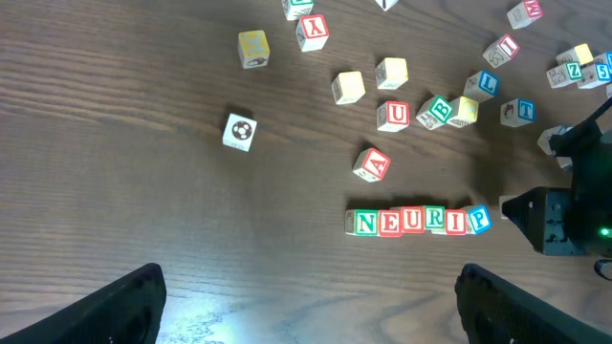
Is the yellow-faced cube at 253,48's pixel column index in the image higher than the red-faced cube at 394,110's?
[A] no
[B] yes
[A] no
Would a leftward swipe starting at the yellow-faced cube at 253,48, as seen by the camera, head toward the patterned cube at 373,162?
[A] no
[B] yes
[A] no
